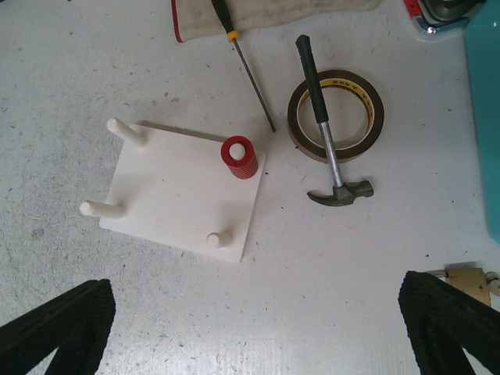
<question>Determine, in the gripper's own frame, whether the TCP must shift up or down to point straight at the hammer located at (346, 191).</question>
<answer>down</answer>
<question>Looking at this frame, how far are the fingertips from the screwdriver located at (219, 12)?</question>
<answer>336mm</answer>
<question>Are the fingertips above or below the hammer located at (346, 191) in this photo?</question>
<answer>below</answer>
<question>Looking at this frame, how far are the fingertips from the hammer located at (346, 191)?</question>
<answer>236mm</answer>
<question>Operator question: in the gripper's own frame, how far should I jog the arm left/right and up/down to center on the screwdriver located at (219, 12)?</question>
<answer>38mm to the left / 95mm up</answer>
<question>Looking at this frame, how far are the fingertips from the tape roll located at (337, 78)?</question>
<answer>292mm</answer>
